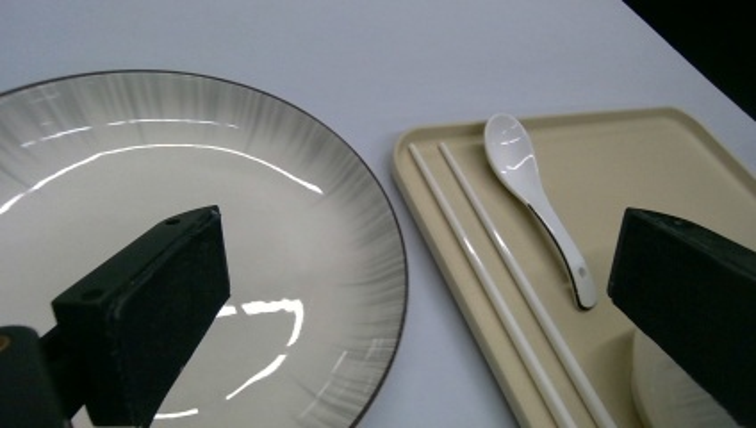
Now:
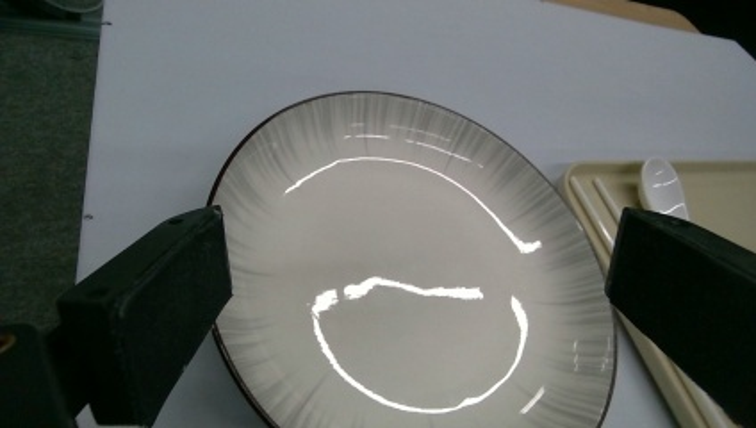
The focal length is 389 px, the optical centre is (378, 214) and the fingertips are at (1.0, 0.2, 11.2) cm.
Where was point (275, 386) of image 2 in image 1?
out of view
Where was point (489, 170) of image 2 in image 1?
[296, 143]
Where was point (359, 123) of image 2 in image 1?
[125, 108]
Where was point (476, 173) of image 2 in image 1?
[284, 148]
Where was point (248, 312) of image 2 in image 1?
out of view
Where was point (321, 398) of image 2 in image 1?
out of view
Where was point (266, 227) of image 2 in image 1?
out of view
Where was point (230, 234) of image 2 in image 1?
out of view
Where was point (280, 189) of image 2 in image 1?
[7, 196]
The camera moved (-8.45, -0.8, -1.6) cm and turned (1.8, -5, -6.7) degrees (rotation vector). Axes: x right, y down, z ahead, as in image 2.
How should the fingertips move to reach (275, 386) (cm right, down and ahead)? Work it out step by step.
In image 1: out of view, so can't triangulate
Estimated depth ≈ 12.9 cm
Right of the camera = (x - centre x) × depth / focal length = (275 - 378) × 12.9 / 389 = -3.4 cm
Down from the camera = (y - centre y) × depth / focal length = (386 - 214) × 12.9 / 389 = 5.7 cm
From the fingertips = (right, down, depth) - fingertips = (-3.4, 5.7, 12.9) - (1.0, 0.2, 11.2) = (-4.4, 5.5, 1.7) cm
Between the fingers? no
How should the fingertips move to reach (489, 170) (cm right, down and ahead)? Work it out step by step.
In image 1: (296, 143)
Lens distortion: small
With the camera's turn undone = (296, 143) rotated by (-1.8, 5, 6.7) degrees = (339, 149)
Parallax in x = 339 - 489 = -150 px
Pixels from centre = 339 - 378 = -39 px
Depth = (focal length × move right - pixels from centre × move ahead) / parallax = (389 × (-8.45) - (-39) × (-1.6)) / (-150) = (-3287.05 - 62.4) / (-150) = -3349.45 / (-150) = 22.3 cm
Right of the camera = (x - centre x) × depth / focal length = (489 - 378) × 22.3 / 389 = 6.4 cm
Down from the camera = (y - centre y) × depth / focal length = (170 - 214) × 22.3 / 389 = -2.5 cm
From the fingertips = (right, down, depth) - fingertips = (6.4, -2.5, 22.3) - (1.0, 0.2, 11.2) = (5.4, -2.7, 11.1) cm
Between the fingers? no
